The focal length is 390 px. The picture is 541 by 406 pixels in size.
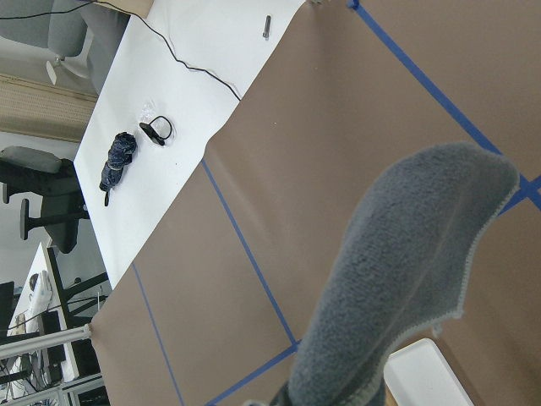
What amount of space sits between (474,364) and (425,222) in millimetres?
368

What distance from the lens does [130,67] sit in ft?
4.035

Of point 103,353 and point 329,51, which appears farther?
point 103,353

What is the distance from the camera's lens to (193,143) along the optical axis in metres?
0.993

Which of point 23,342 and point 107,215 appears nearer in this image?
point 23,342

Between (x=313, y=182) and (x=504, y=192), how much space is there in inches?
15.29

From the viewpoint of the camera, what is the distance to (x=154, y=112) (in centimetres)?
113.0

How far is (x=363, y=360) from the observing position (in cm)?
15.4

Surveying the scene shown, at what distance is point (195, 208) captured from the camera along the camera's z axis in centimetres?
81.4

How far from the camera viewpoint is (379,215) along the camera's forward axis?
0.160 meters

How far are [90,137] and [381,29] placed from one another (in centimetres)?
128.3

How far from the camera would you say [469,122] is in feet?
1.421

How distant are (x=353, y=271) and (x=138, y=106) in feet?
3.870

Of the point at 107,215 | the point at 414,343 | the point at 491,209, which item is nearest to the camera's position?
the point at 491,209

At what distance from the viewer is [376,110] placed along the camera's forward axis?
51.2 cm

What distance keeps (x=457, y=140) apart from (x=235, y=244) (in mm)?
424

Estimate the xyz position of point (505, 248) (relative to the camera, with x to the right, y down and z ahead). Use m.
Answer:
(0.247, 0.049, 0.412)

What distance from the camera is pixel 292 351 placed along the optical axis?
63.4cm

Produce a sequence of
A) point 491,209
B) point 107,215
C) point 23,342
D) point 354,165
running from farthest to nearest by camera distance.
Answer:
point 107,215, point 23,342, point 354,165, point 491,209

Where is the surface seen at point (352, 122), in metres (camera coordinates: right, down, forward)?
(0.111, -0.110, 0.540)

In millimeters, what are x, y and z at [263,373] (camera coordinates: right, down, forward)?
(-14, 301, 685)

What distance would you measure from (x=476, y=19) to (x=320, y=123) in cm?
23.0

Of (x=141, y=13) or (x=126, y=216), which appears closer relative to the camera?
(x=141, y=13)
